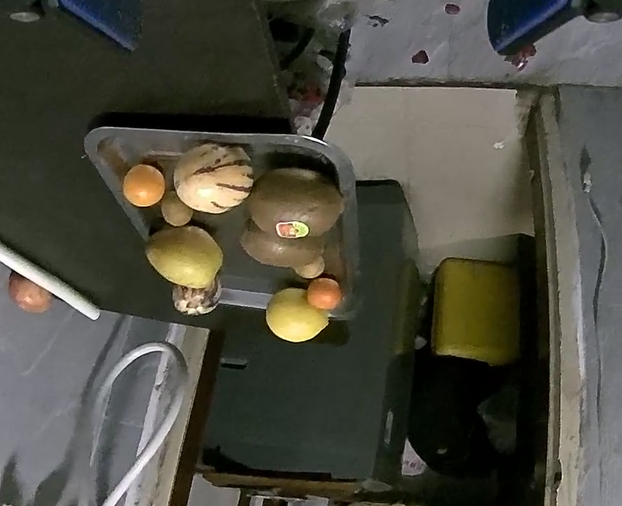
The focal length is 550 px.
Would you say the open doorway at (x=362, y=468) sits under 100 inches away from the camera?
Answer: yes
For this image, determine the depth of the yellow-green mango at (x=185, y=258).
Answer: I'd say 18.2 inches.
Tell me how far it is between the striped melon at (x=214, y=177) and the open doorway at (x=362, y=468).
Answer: ~41.2 inches
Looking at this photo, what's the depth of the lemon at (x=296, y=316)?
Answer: The camera is 21.3 inches from the lemon at (x=296, y=316).
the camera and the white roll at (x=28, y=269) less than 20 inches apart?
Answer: no
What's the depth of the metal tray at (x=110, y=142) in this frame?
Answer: 15.4 inches.
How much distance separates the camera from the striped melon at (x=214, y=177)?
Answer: Close to 13.5 inches.
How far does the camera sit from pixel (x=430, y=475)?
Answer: Roughly 77.0 inches.
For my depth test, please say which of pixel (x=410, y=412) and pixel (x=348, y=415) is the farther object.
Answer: The more distant is pixel (x=410, y=412).
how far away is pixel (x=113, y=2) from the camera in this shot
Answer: 4.4 inches, roughly.
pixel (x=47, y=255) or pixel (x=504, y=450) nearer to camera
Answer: Pixel (x=47, y=255) is closest.
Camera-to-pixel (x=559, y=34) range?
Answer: Close to 40.7 inches.
